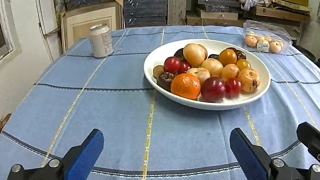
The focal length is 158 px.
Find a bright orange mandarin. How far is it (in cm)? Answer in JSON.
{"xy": [186, 85], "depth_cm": 22.3}
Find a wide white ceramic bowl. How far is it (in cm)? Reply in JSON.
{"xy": [264, 75], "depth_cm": 27.0}
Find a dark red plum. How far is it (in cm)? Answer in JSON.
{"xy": [213, 89], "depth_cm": 22.8}
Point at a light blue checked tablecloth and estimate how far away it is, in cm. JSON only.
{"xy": [120, 116], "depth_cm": 24.2}
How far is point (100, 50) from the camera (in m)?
0.41
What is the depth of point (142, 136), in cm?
21.1
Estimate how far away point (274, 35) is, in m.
0.41
